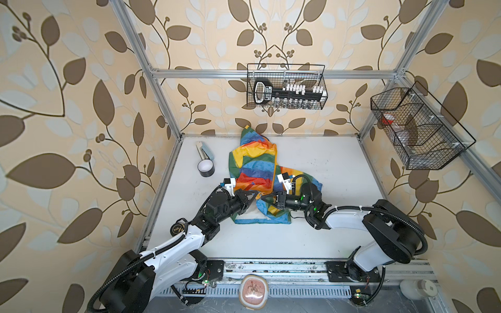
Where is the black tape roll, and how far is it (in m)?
(206, 167), 1.077 m
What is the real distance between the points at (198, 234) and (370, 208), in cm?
49.3
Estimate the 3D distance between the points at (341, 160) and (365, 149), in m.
0.23
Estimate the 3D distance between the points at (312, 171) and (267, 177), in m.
0.27
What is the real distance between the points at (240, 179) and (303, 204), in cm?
36.3
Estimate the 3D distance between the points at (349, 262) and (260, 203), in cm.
37.3
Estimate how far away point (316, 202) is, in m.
0.67
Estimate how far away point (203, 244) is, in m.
0.60
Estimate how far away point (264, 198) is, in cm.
77.8
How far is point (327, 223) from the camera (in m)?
0.64
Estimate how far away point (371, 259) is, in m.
0.57
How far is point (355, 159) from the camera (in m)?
1.12
